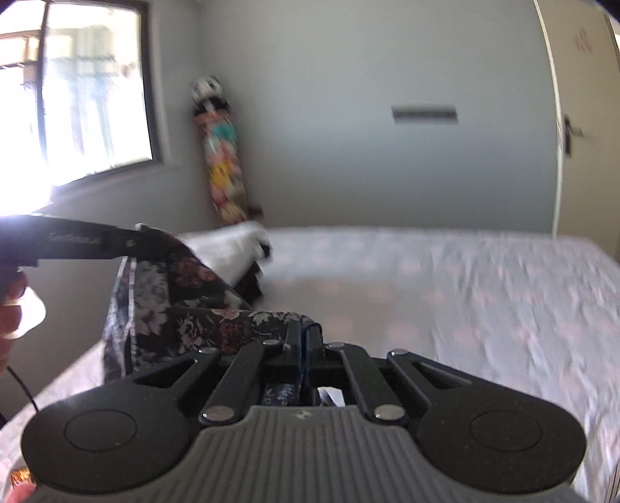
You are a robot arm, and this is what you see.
[request] which one is more distant the point at 79,341 or the point at 185,227
A. the point at 185,227
B. the point at 79,341
[reply] A. the point at 185,227
[request] Distance from camera: which is greater, the point at 299,69 or the point at 441,334?
A. the point at 299,69
B. the point at 441,334
[reply] A. the point at 299,69
[request] How far apart are the point at 185,227 and the point at 79,341 in real space, point to point?
A. 403.1 centimeters
B. 55.0 centimeters
C. 106.8 centimeters
D. 207.5 centimeters
[reply] C. 106.8 centimeters
